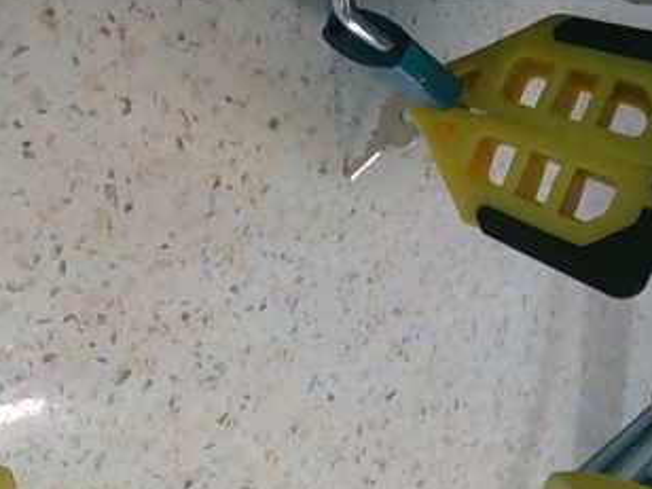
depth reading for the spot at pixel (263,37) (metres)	0.19
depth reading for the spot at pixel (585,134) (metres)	0.17
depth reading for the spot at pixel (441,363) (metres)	0.30
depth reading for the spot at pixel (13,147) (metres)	0.15
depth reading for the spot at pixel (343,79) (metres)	0.22
